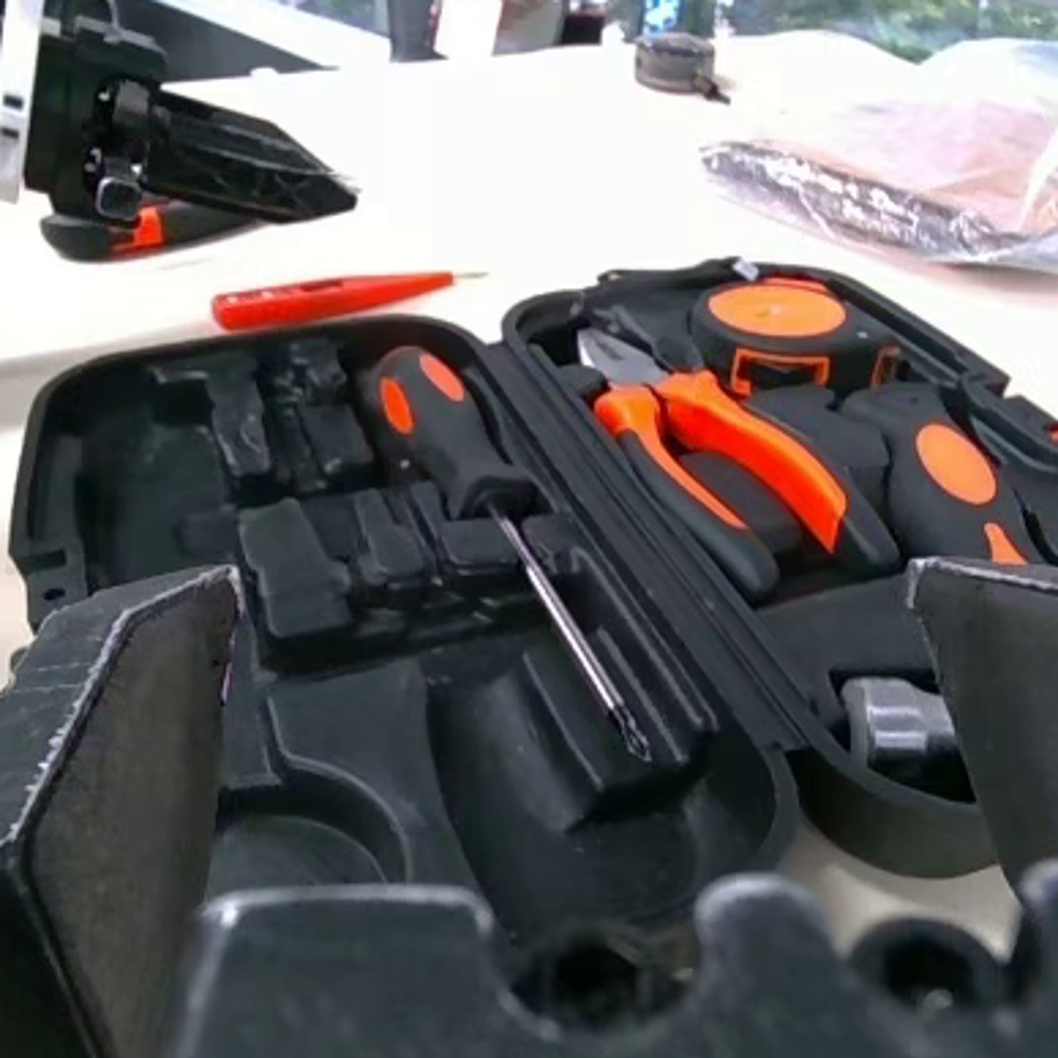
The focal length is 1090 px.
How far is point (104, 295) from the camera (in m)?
0.459
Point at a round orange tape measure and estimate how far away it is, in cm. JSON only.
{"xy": [775, 331], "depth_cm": 35.9}
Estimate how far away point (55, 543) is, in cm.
26.9
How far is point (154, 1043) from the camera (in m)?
0.071
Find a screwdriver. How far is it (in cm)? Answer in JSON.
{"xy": [424, 399], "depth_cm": 33.0}
